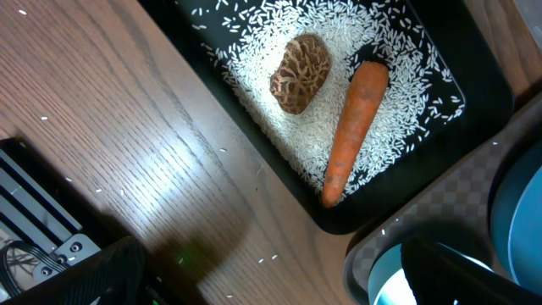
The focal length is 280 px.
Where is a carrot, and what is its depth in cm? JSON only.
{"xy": [369, 80], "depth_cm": 22.1}
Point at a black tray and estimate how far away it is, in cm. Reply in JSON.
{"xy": [362, 212], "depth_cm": 26.3}
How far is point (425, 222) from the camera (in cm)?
28.0
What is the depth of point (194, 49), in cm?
23.9
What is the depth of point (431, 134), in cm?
26.0
